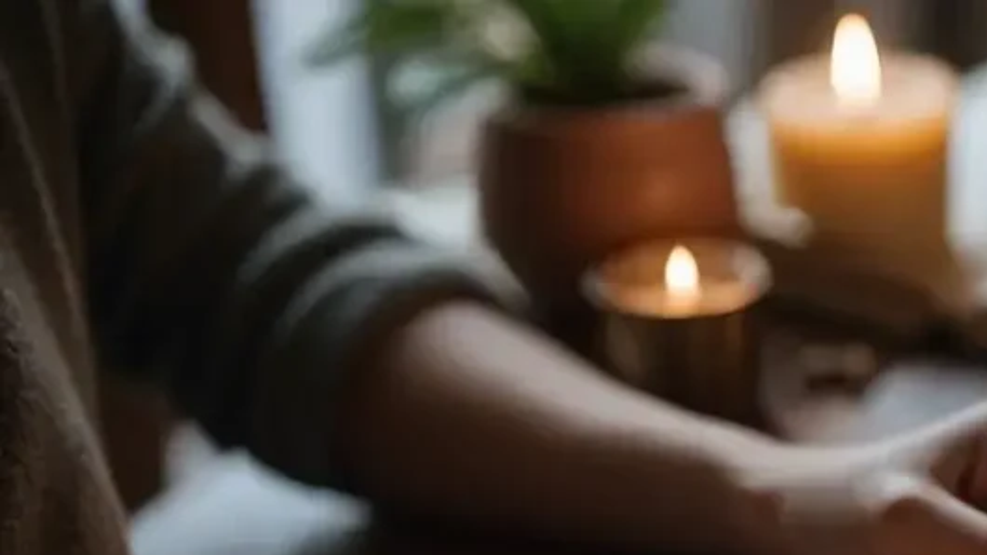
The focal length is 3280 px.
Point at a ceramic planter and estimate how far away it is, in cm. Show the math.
Location: (608, 181)
Opposite edges: (496, 250), (725, 101)
Apparent size = √((725 − 496)² + (250 − 101)²) = 273 px
Real size ≈ 10.9 cm
Depth = focal length × real size ÷ apparent size = 3280 × 10.9 ÷ 273 = 131.0 cm
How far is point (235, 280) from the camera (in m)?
1.25
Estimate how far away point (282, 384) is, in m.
1.23
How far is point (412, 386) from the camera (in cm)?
123.1
